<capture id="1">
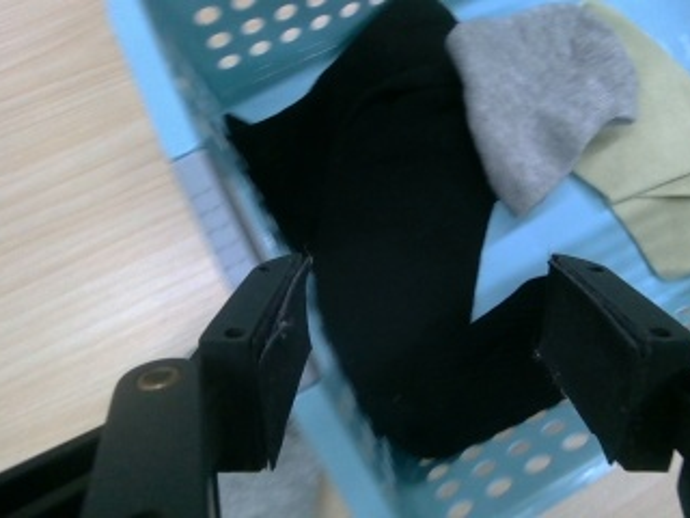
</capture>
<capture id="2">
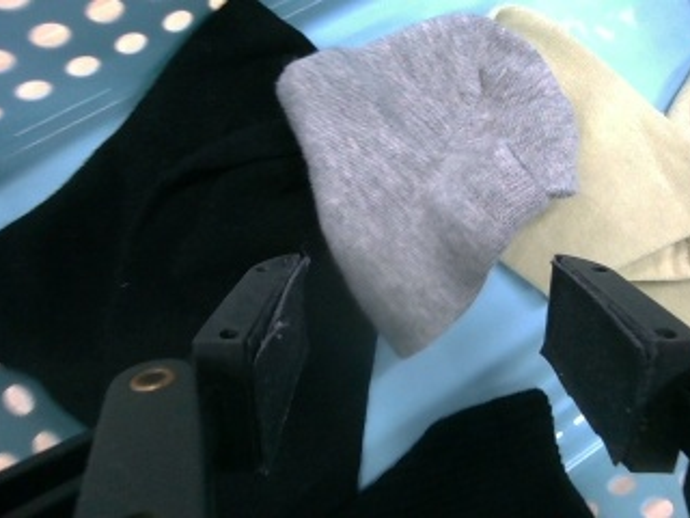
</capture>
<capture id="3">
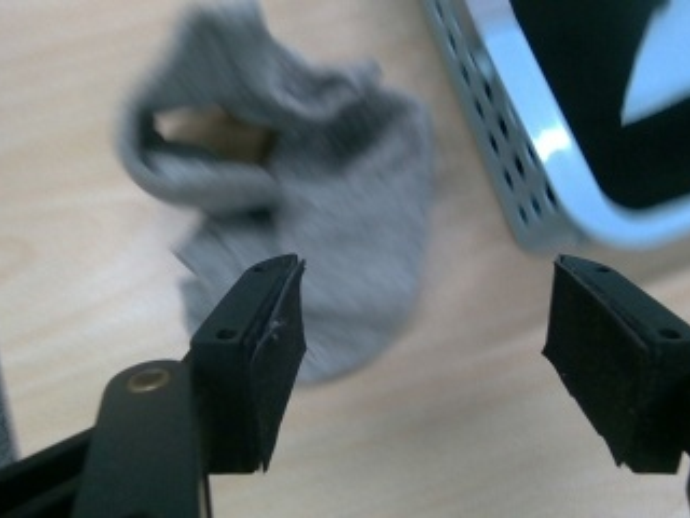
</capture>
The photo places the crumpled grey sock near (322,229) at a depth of 196 mm.
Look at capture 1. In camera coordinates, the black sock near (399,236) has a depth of 214 mm.
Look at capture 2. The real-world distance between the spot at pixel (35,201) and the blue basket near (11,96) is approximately 35 mm.
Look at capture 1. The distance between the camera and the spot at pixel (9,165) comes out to 227 mm.
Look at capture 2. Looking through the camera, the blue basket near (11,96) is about 136 mm away.
